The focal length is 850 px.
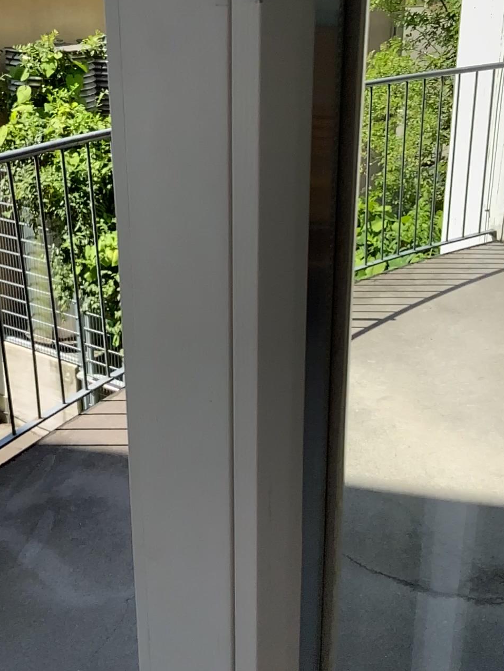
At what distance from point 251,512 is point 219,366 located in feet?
0.23

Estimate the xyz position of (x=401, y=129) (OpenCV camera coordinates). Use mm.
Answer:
(225, -309, 1262)

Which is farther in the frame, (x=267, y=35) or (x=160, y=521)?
(x=160, y=521)

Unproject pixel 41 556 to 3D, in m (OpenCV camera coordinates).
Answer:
(-0.59, 0.61, 2.38)

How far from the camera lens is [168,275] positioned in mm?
374

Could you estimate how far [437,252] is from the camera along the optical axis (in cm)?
127

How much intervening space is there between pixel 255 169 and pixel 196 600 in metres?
0.24

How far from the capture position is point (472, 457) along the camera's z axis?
122 centimetres

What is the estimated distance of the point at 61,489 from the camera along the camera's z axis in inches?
106

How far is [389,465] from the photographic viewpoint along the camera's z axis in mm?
1459

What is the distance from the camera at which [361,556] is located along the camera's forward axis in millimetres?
1603

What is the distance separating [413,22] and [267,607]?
1.00m

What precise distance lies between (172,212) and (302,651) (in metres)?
0.24

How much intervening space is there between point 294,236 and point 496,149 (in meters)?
0.87

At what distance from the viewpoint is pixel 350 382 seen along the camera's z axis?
148 cm

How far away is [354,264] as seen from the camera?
135cm

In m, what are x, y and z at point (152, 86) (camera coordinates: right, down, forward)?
(-0.04, -0.10, 0.35)

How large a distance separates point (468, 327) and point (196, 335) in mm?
930

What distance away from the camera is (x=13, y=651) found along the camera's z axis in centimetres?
207
